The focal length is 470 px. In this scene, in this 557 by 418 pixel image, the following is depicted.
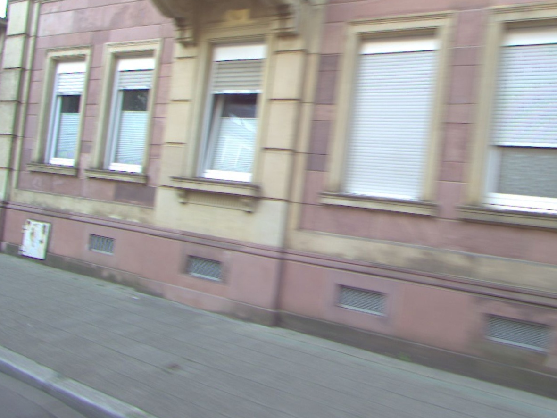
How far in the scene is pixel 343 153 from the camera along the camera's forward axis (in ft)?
18.3

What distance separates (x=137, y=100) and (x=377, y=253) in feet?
19.3

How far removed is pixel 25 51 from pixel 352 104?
688 centimetres

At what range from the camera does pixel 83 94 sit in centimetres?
841

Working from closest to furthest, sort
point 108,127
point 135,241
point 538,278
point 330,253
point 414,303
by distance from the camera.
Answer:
point 538,278, point 414,303, point 330,253, point 135,241, point 108,127

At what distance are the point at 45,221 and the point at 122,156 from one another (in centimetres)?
178

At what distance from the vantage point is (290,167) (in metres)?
5.77

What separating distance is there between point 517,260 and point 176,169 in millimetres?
4661

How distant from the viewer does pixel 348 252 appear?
535 centimetres

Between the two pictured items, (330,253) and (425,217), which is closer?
(425,217)

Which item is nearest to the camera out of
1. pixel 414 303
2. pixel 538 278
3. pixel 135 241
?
pixel 538 278

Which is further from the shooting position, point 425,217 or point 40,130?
point 40,130

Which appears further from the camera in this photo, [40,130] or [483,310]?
[40,130]

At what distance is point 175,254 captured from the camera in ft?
21.7

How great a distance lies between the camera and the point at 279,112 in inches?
233

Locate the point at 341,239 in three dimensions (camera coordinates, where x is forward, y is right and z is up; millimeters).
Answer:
(5401, 745, -346)

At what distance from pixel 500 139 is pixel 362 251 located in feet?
6.20

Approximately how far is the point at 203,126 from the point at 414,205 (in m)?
3.27

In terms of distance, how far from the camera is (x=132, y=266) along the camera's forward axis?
727 centimetres

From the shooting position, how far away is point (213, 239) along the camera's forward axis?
6.34 m

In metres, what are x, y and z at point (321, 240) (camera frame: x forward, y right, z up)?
(5.56, 0.52, -0.37)

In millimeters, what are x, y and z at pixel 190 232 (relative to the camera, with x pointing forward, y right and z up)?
(6603, -1186, -311)

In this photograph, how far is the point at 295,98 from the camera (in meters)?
5.84
